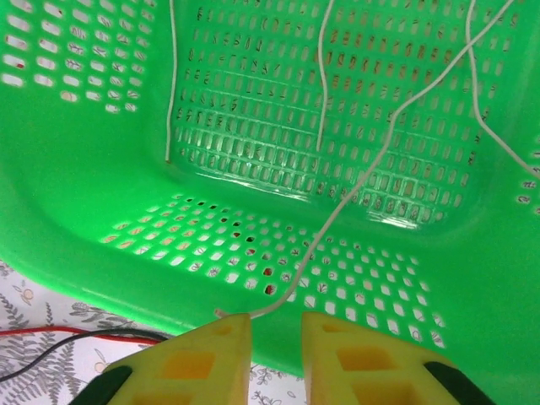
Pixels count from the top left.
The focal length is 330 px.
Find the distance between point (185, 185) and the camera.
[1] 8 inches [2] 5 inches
1
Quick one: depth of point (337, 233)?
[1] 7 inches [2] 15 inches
1
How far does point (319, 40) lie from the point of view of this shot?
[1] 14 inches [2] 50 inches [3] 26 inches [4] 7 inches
4
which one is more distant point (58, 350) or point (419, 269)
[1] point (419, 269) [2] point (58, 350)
2
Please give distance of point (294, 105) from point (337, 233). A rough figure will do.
3 inches
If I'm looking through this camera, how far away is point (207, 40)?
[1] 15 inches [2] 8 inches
2
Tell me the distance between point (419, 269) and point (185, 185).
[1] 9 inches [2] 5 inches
2
